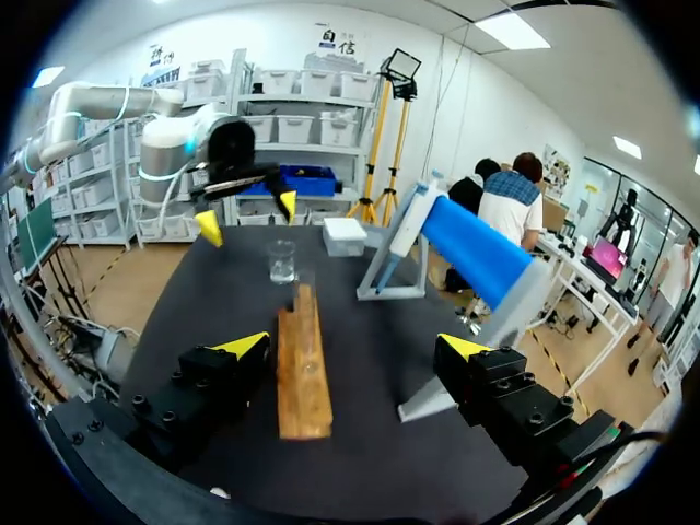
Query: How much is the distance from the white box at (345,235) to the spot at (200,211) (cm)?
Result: 44 cm.
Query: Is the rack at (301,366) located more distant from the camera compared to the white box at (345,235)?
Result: No.
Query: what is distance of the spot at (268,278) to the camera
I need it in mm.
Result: 525 mm.
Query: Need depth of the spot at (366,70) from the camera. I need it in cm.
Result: 180 cm.
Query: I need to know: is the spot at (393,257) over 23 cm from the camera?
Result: Yes.
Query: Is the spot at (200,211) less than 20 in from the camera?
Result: Yes.
